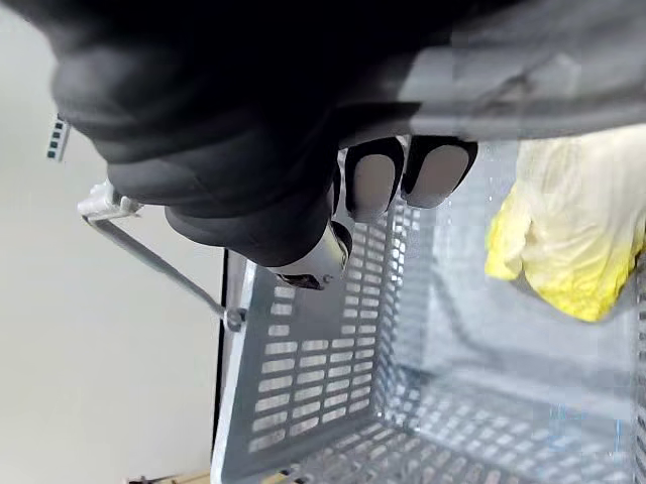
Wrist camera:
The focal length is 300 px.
distance from camera to the spot at x=291, y=356? 248 mm
how far apart the spot at x=607, y=73 and the spot at x=291, y=356 239 mm
I want to know how far the spot at x=415, y=435 is from the camera. 288 mm
